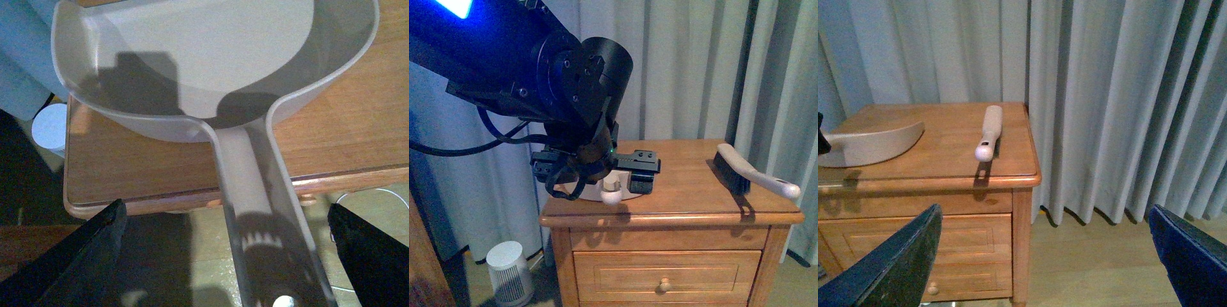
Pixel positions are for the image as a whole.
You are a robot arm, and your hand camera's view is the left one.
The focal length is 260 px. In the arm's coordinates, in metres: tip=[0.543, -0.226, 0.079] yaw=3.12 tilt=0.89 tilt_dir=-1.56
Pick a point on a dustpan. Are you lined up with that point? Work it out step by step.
Dustpan: pixel (192, 52)
Spot straight below the gripper: (226, 210)
Offset right in the image: about -0.022 m
Offset up in the image: about 0.146 m
Image right, in the arm's axes = (cos(yaw), sin(yaw)) = (cos(3.12), sin(3.12)) = (-1.000, 0.022)
Image up, in the arm's axes = (-sin(yaw), cos(yaw)) = (-0.022, -1.000)
Move = offset right * image right + offset up * image up = -0.022 * (-1.000, 0.022) + 0.146 * (-0.022, -1.000) = (0.019, -0.146) m
Goal = tip + move = (0.543, -0.226) + (0.019, -0.146) = (0.562, -0.372) m
Length of the move = sqrt(0.019^2 + (-0.146)^2) = 0.147 m
Lined up (within 0.02 m)? 0.147 >= 0.02, so no
